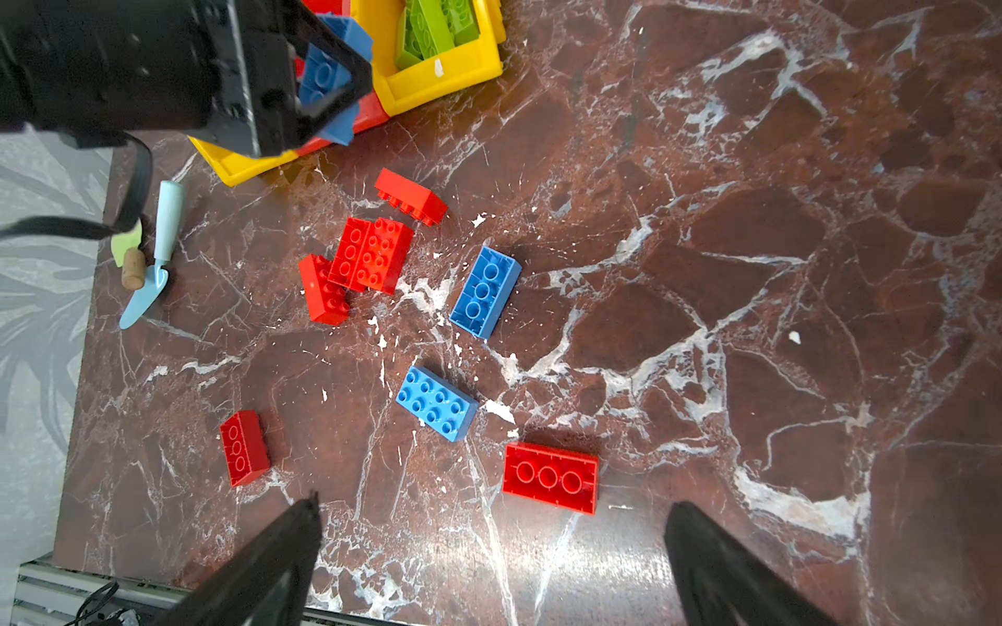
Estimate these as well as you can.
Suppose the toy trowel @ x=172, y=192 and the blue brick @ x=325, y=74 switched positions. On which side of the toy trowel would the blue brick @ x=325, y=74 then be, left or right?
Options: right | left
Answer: left
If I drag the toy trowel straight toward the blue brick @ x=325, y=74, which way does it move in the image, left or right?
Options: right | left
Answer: right
